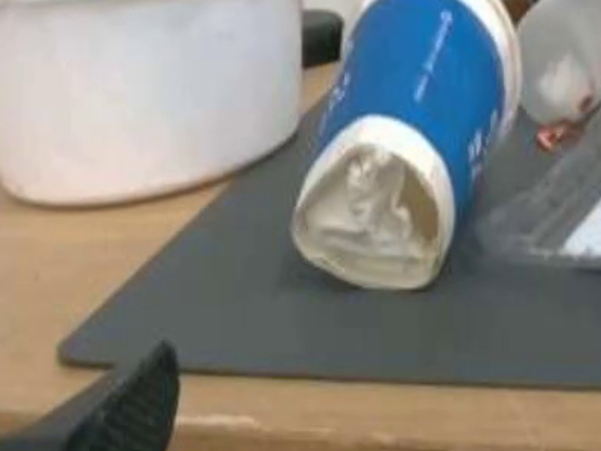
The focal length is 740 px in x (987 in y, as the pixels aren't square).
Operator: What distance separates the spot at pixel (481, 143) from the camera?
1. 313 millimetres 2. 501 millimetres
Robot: 1
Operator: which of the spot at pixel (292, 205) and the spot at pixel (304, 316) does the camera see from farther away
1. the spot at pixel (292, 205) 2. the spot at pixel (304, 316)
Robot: 1
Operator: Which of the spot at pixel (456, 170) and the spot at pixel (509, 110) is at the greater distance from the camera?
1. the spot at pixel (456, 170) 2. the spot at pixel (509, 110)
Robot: 2
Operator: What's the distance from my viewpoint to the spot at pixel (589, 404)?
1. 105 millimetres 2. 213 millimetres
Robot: 2
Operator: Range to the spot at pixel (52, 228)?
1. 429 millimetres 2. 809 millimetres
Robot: 1
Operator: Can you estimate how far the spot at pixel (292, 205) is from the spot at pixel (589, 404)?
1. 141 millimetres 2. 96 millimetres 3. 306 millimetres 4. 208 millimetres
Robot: 4
